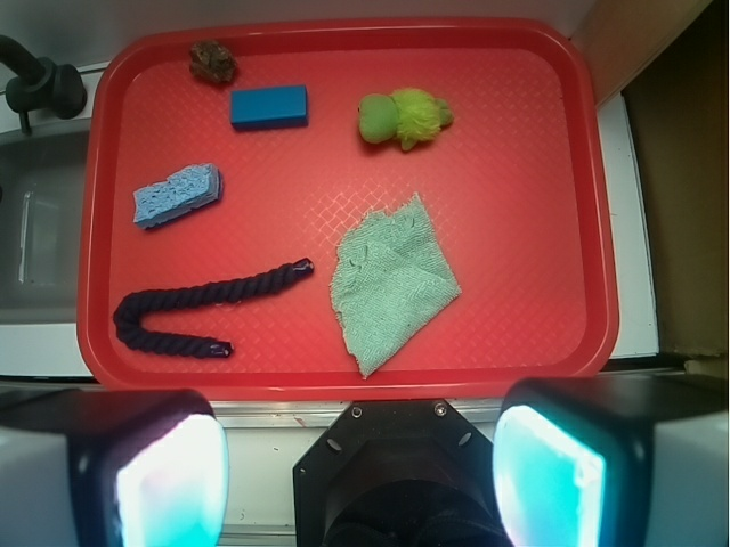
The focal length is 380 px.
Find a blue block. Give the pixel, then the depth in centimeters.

(x=268, y=107), 29.2 centimetres

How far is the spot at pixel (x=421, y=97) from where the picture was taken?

About 27.3 centimetres

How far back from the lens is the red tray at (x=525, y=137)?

About 29.7 centimetres

